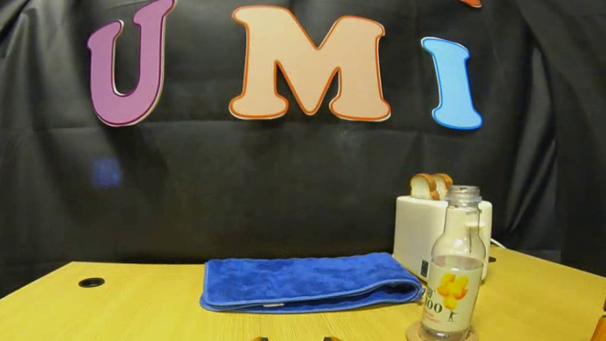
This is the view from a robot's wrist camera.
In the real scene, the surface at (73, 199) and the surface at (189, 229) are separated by 31.0 cm, point to point.
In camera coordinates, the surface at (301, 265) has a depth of 51.6 cm.
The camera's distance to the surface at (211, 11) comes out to 57.9 cm.
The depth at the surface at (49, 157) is 50.9 cm.
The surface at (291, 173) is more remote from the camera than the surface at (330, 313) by 25.0 cm.
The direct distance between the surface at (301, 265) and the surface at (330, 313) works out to 16.0 cm.
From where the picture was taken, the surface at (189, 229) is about 58.3 cm away.
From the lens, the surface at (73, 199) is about 53.5 cm away.
